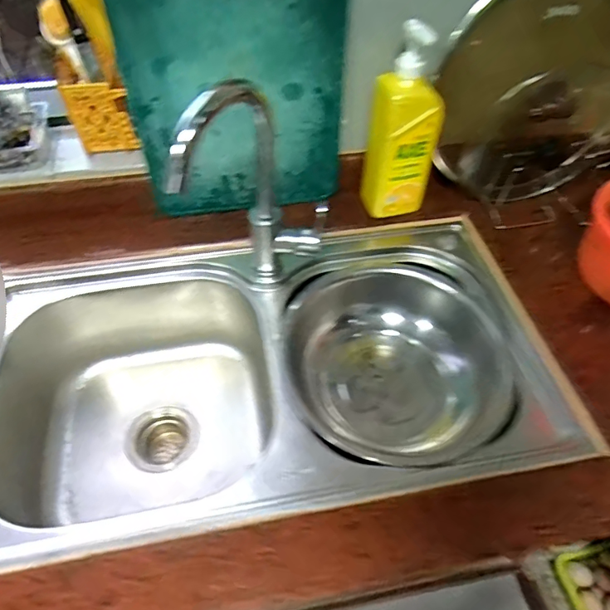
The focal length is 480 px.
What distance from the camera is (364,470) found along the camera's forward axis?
574mm

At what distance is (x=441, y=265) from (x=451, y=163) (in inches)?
6.94

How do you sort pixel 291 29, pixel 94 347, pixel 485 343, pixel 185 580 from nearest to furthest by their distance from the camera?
pixel 185 580, pixel 291 29, pixel 485 343, pixel 94 347

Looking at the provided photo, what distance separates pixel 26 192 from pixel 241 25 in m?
0.42

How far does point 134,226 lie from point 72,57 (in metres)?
0.26

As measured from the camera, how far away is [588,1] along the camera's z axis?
73.7 cm

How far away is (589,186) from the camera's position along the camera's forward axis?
2.907 ft

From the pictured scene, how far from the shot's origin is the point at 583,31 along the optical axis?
0.75 m

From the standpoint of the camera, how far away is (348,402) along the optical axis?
75.1cm

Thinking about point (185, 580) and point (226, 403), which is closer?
point (185, 580)

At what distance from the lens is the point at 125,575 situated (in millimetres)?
469

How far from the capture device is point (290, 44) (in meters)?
0.63

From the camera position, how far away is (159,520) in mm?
524

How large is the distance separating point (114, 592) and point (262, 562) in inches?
5.68

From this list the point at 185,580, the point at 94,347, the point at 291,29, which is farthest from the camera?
the point at 94,347

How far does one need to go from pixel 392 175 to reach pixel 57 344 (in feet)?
1.97

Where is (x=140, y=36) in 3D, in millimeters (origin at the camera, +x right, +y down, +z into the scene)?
(-205, -336, 590)

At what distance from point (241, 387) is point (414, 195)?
44.0cm

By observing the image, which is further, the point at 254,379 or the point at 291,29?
the point at 254,379

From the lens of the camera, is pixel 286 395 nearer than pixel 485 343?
Yes

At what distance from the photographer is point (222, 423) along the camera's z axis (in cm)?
80.9

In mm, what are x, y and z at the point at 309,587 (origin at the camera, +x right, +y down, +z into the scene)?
(4, 281, 476)

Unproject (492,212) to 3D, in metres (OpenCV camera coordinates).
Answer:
(0.327, -0.161, 0.830)
